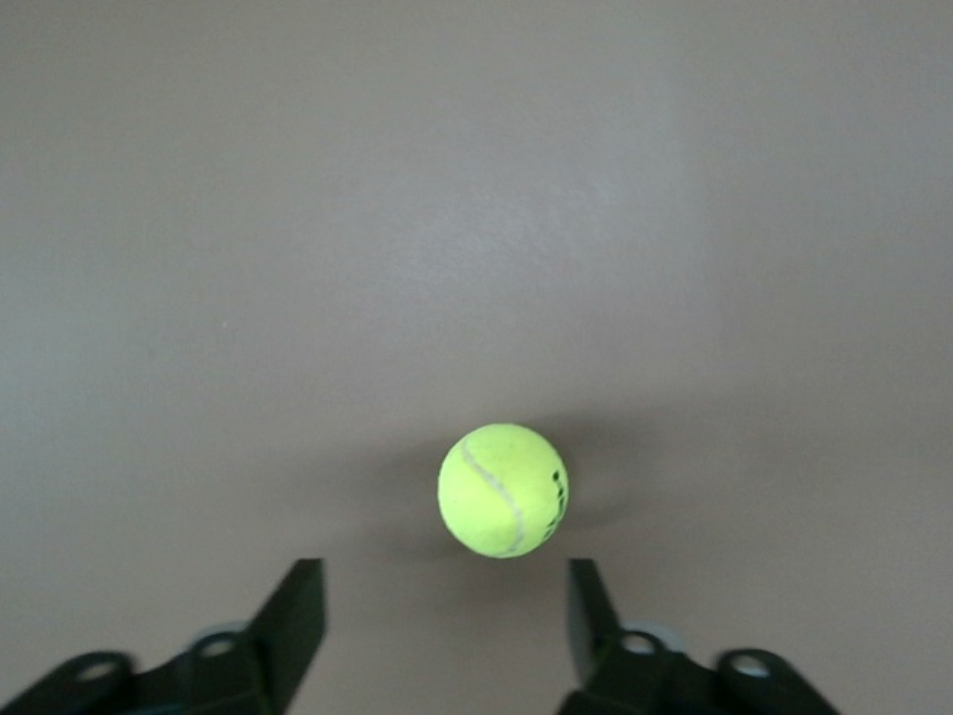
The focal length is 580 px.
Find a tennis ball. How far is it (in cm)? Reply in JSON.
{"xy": [504, 489], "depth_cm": 26.1}
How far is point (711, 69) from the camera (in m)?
0.30
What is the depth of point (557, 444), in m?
0.31
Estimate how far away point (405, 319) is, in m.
0.31
